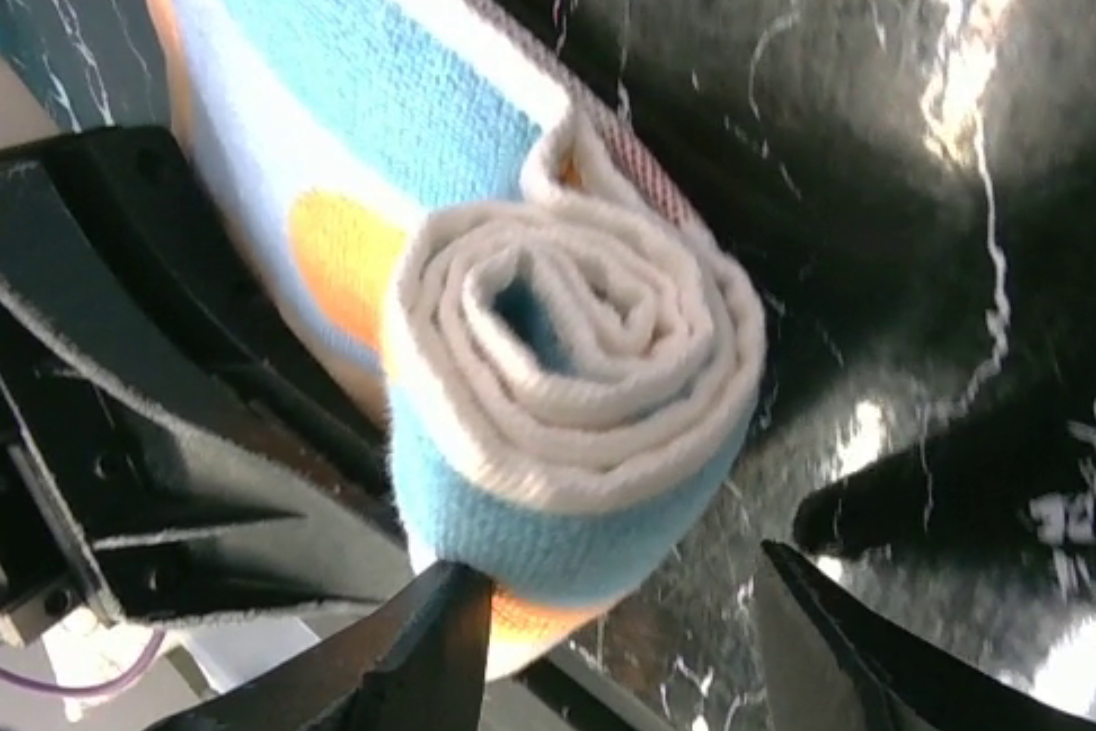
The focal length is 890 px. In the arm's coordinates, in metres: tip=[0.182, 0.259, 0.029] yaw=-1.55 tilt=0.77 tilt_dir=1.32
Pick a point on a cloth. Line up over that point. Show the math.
Cloth: at (470, 238)
Where the gripper would land: (620, 560)
Offset right in the image ≈ -0.016 m
Offset up in the image ≈ 0.057 m
Image right, in the arm's axes = (cos(yaw), sin(yaw)) = (cos(-1.55), sin(-1.55)) = (0.021, -1.000)
Image up, in the arm's axes = (-sin(yaw), cos(yaw)) = (1.000, 0.021)
Move = offset right × image right + offset up × image up = -0.016 × (0.021, -1.000) + 0.057 × (1.000, 0.021) = (0.057, 0.017) m
Target = tip + move = (0.182, 0.259) + (0.057, 0.017) = (0.239, 0.276) m
Distance to move = √(0.057² + 0.017²) = 0.059 m
Already lined up (within 0.02 m)? 0.059 ≥ 0.02, so no
